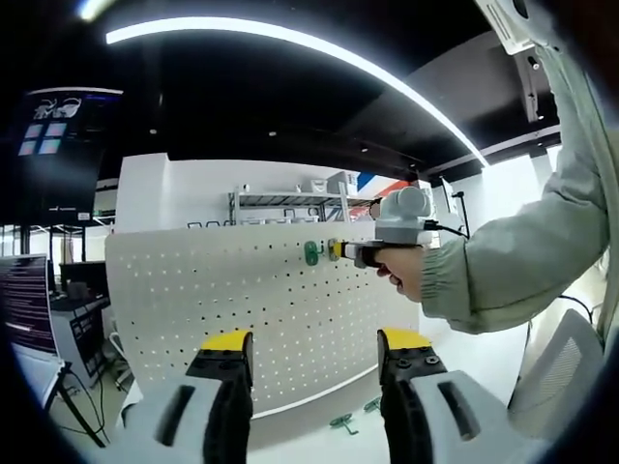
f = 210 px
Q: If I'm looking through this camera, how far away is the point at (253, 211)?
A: about 283 cm
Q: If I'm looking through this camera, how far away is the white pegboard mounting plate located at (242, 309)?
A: about 30 cm
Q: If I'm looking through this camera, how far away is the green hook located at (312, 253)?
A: about 37 cm
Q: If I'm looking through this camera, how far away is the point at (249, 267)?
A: about 31 cm
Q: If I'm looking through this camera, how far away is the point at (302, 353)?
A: about 34 cm
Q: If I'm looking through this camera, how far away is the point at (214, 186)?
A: about 258 cm
